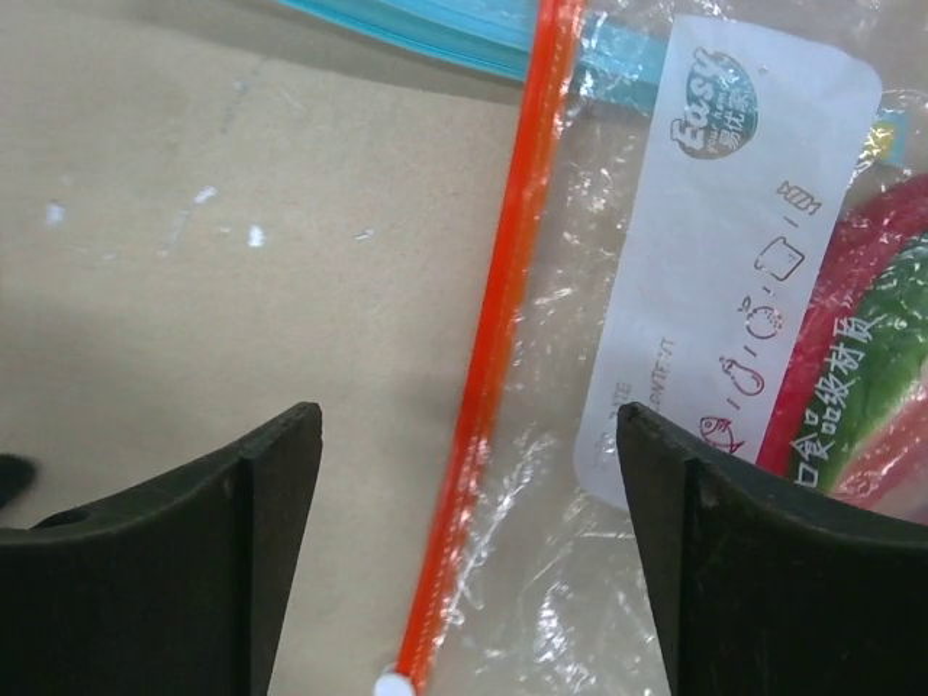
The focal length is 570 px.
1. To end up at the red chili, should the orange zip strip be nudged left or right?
Right.
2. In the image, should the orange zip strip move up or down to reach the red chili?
Up.
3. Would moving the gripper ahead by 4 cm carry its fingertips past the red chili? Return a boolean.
False
